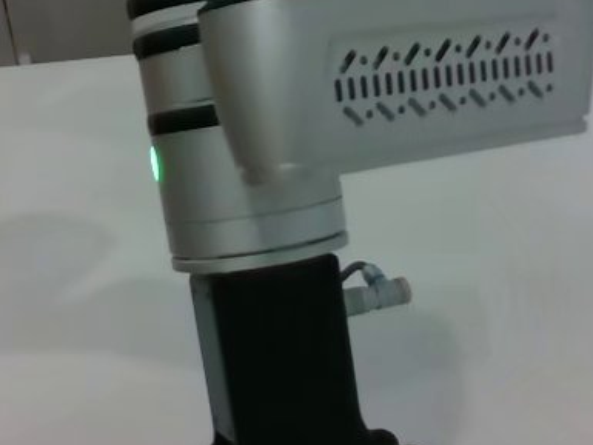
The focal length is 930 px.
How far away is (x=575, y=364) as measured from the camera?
0.460 metres

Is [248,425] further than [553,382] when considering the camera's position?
No

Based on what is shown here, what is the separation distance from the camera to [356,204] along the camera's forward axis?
574mm

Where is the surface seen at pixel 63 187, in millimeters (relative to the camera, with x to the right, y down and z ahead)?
(-146, -22, 585)

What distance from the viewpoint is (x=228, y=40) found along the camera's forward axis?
0.231 meters

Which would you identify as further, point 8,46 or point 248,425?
point 8,46

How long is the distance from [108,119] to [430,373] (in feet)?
1.044

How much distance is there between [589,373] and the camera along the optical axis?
45.5 cm

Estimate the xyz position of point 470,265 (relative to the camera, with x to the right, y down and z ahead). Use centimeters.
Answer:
(9.8, 2.4, 52.5)

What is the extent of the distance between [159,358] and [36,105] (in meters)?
0.285

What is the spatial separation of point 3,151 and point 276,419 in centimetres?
41.7

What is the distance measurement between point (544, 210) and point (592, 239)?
1.46 inches

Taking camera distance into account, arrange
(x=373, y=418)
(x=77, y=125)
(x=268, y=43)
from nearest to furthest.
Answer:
(x=268, y=43)
(x=373, y=418)
(x=77, y=125)

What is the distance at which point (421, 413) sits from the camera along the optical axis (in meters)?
0.432

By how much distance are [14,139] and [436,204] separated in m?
0.285

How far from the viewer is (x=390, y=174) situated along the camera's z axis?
23.79 inches

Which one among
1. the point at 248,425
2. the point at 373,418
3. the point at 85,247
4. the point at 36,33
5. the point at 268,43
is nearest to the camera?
the point at 268,43

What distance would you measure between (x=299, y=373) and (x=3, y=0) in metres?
1.729

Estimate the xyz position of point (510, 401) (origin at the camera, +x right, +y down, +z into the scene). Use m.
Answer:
(0.101, 0.084, 0.439)

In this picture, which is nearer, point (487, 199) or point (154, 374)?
point (154, 374)

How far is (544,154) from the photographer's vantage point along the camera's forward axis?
625 millimetres

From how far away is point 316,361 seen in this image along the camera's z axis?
26.2 centimetres

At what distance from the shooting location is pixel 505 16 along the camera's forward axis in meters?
0.250
